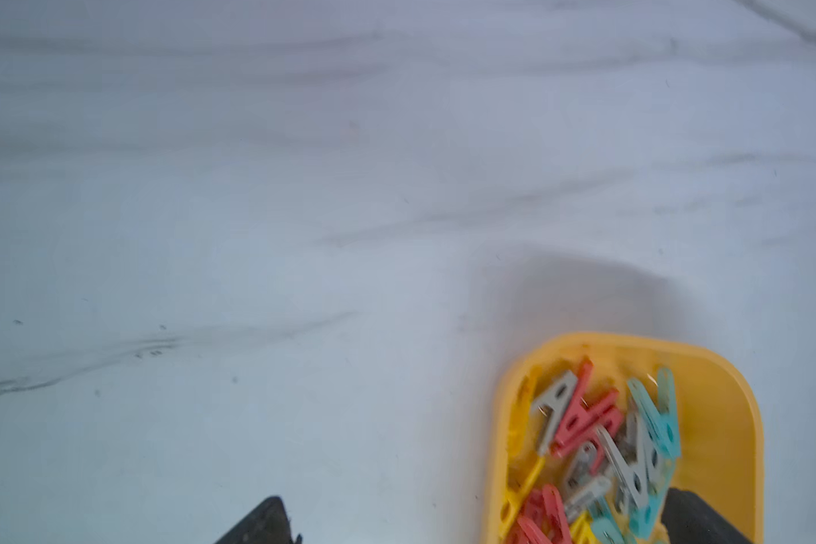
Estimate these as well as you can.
Q1. Could you tell me how far to the left or right the red clothespin at (547,528) is from the fingers?
A1. Right by 5.2 centimetres.

Q2. What's the camera's distance to the red clothespin at (547,528)?
A2. 23.7 centimetres.

